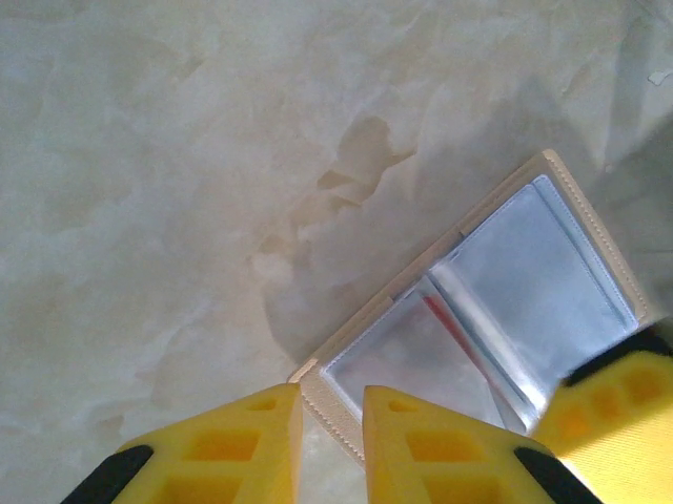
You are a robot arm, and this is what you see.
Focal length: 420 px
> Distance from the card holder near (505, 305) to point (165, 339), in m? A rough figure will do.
0.15
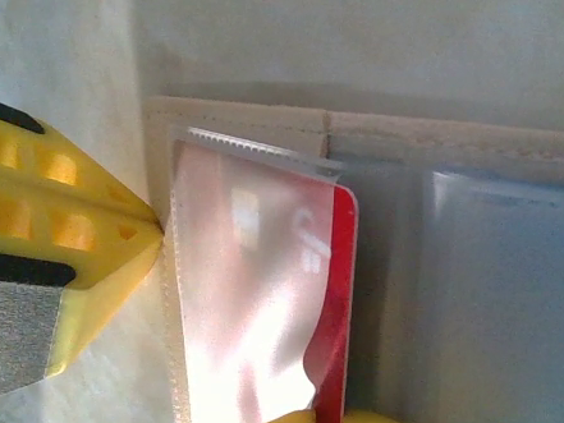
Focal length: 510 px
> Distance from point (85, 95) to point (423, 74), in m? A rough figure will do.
0.11
